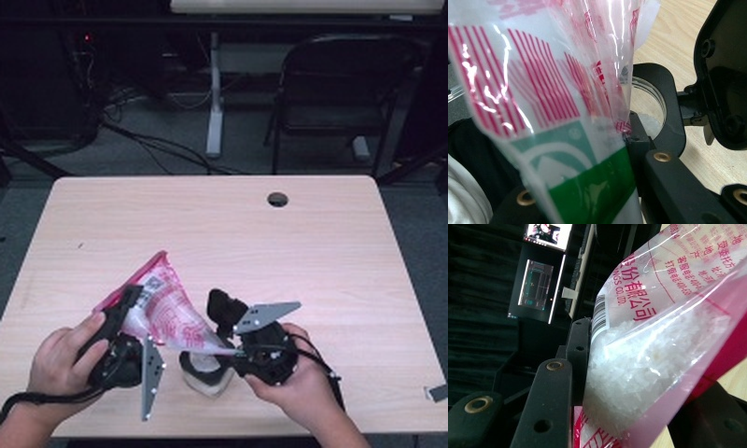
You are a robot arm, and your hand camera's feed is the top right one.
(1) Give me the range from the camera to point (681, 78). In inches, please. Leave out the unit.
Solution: 9.0
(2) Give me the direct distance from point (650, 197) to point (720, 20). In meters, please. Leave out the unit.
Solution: 0.100
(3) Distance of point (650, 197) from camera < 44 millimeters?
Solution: No
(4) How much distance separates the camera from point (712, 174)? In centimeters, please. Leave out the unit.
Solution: 17.7
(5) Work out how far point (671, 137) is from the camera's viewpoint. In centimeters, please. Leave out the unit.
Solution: 11.9
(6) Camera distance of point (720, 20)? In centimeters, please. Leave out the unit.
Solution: 10.8
